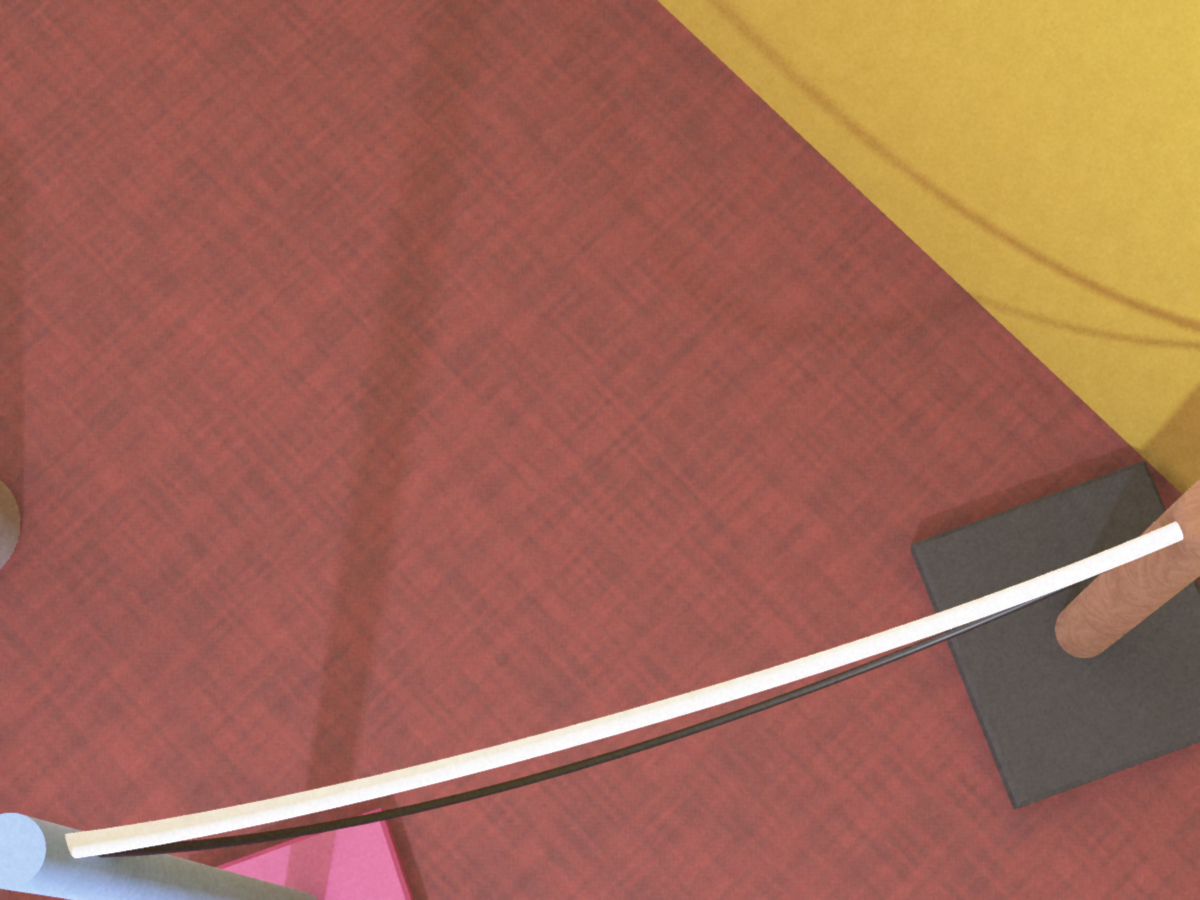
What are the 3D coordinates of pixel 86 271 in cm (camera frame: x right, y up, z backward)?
(-23.0, 8.0, -99.1)

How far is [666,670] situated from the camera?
0.94m

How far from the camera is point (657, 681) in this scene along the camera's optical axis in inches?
37.01

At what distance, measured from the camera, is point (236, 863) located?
913 mm

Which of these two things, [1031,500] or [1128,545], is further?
[1031,500]

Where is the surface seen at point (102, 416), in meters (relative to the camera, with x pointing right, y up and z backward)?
(-0.219, 0.015, -0.975)

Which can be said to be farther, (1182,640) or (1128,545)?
(1182,640)

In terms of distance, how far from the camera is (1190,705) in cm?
91.6

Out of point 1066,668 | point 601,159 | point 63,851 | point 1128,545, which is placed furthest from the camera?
point 601,159

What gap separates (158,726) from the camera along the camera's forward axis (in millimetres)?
942

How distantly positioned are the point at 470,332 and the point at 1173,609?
324mm

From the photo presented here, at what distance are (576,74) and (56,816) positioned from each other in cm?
39.8

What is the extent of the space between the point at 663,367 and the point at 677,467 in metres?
0.04

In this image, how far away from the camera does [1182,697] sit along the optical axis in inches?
36.11

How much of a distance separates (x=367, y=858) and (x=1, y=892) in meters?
0.16

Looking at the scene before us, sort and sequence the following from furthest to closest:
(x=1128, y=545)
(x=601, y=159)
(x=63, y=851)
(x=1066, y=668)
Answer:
(x=601, y=159)
(x=1066, y=668)
(x=1128, y=545)
(x=63, y=851)

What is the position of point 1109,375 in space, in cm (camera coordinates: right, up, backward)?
(21.1, 3.1, -91.6)

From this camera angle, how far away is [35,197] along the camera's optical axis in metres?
1.00

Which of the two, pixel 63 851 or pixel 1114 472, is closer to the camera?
pixel 63 851

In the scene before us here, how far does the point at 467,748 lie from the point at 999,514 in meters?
0.25

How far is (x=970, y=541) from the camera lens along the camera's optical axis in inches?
36.82

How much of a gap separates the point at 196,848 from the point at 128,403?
0.41 meters

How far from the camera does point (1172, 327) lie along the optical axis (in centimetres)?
82.9
